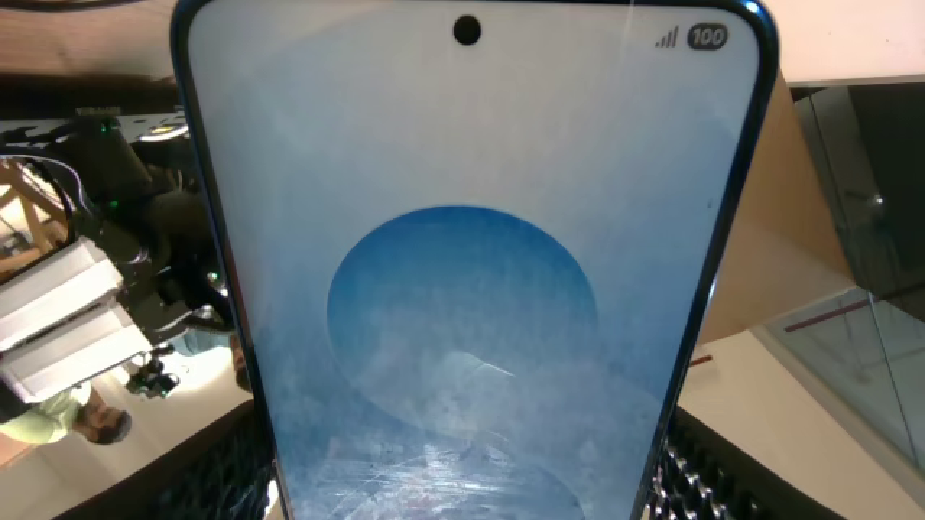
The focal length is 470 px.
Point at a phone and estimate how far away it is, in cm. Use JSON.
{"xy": [477, 156], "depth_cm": 6.4}
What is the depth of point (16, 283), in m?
0.40
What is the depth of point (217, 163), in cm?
6.6
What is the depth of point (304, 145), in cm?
6.4
